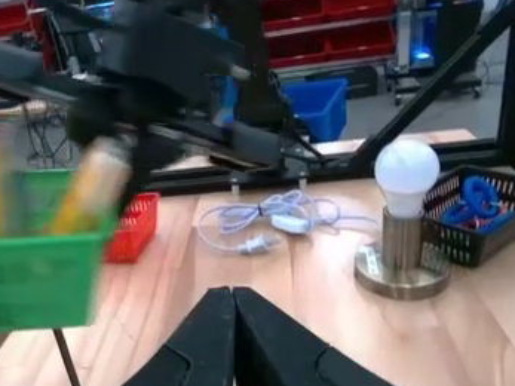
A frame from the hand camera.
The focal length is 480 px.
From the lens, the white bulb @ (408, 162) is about 45.8 cm away.
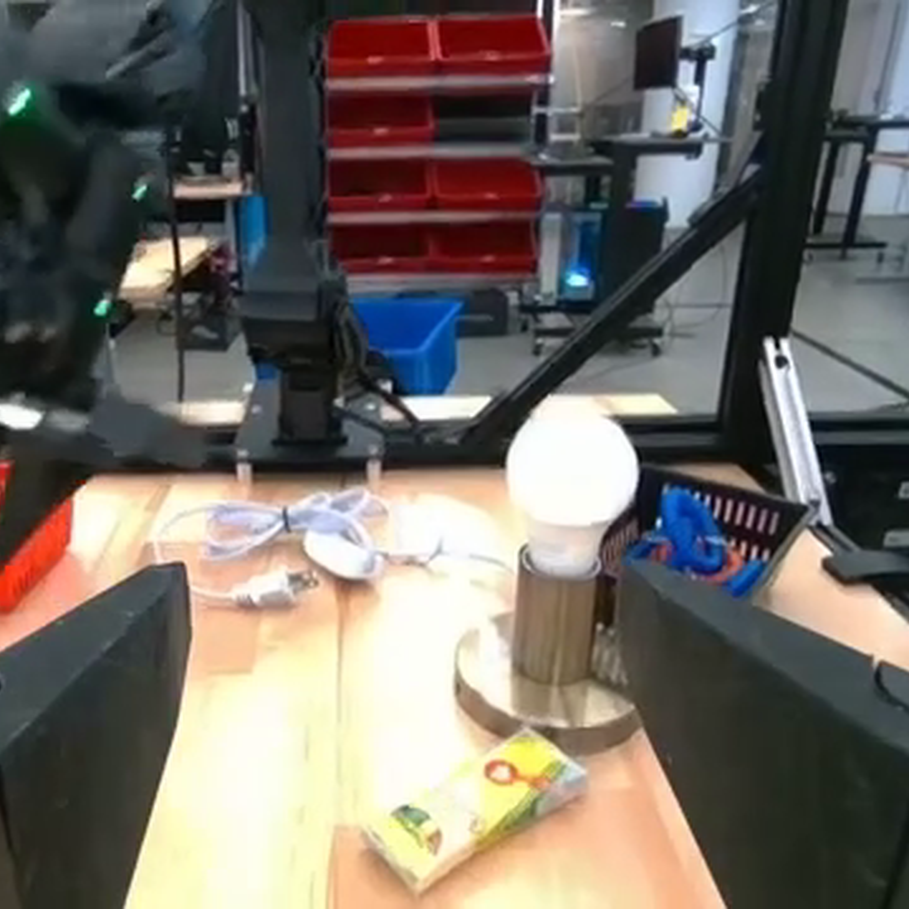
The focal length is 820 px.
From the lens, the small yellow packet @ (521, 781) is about 34.5 cm away.
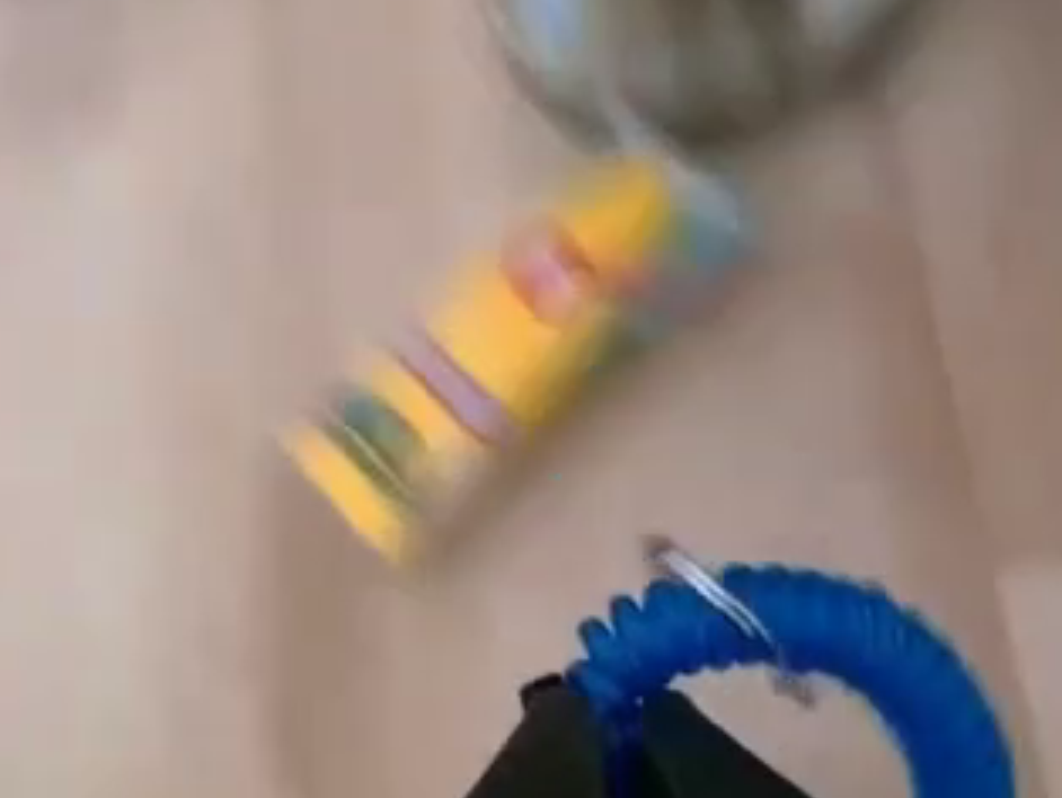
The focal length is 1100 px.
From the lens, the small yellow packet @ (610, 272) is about 20.6 cm away.
